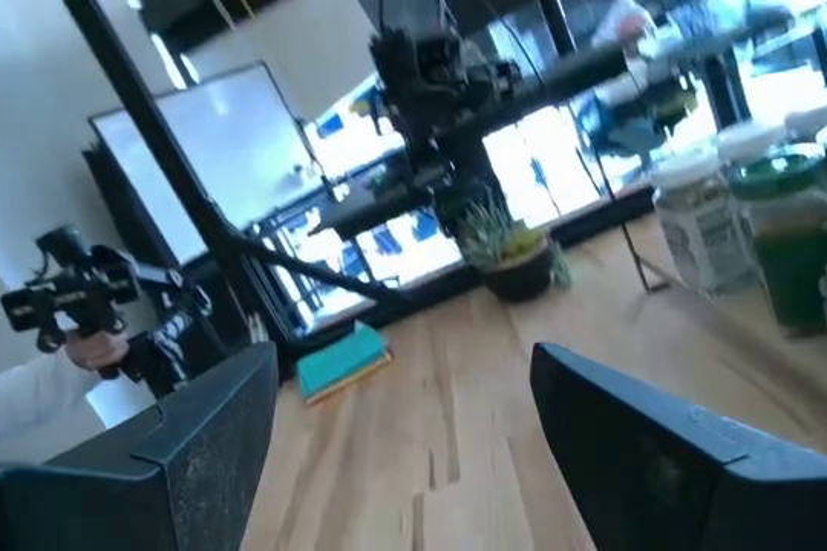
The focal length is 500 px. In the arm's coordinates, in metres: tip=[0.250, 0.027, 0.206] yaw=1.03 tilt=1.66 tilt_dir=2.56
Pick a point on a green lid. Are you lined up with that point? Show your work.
Green lid: pixel (784, 173)
Going straight down, the gripper lands: below the picture
Error right in the picture ≈ 0.213 m
Error up in the picture ≈ 0.174 m
Picture right, in the arm's axes = (cos(yaw), sin(yaw)) = (cos(1.03), sin(1.03)) = (0.515, 0.857)
Picture up, in the arm's axes = (-sin(yaw), cos(yaw)) = (-0.857, 0.515)
Move = error right × picture right + error up × picture up = 0.213 × (0.515, 0.857) + 0.174 × (-0.857, 0.515) = (-0.039, 0.272) m
New position = tip + move = (0.250, 0.027) + (-0.039, 0.272) = (0.211, 0.299) m
Length of the move = √((-0.039)² + 0.272²) = 0.275 m
Lined up (within 0.02 m)? 0.275 ≥ 0.02, so no
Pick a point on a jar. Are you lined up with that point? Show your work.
Jar: pixel (692, 208)
Going straight down, the gripper lands: below the picture
Error right in the picture ≈ 0.208 m
Error up in the picture ≈ 0.259 m
Picture right, in the arm's axes = (cos(yaw), sin(yaw)) = (cos(1.03), sin(1.03)) = (0.515, 0.857)
Picture up, in the arm's axes = (-sin(yaw), cos(yaw)) = (-0.857, 0.515)
Move = error right × picture right + error up × picture up = 0.208 × (0.515, 0.857) + 0.259 × (-0.857, 0.515) = (-0.115, 0.312) m
New position = tip + move = (0.250, 0.027) + (-0.115, 0.312) = (0.135, 0.339) m
Length of the move = √((-0.115)² + 0.312²) = 0.333 m
Lined up (within 0.02 m)? 0.333 ≥ 0.02, so no
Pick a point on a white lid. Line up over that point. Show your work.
White lid: pixel (692, 166)
Going straight down, the gripper lands: below the picture
Error right in the picture ≈ 0.217 m
Error up in the picture ≈ 0.257 m
Picture right, in the arm's axes = (cos(yaw), sin(yaw)) = (cos(1.03), sin(1.03)) = (0.515, 0.857)
Picture up, in the arm's axes = (-sin(yaw), cos(yaw)) = (-0.857, 0.515)
Move = error right × picture right + error up × picture up = 0.217 × (0.515, 0.857) + 0.257 × (-0.857, 0.515) = (-0.108, 0.318) m
New position = tip + move = (0.250, 0.027) + (-0.108, 0.318) = (0.142, 0.345) m
Length of the move = √((-0.108)² + 0.318²) = 0.336 m
Lined up before moving (within 0.02 m)? 0.336 ≥ 0.02, so no
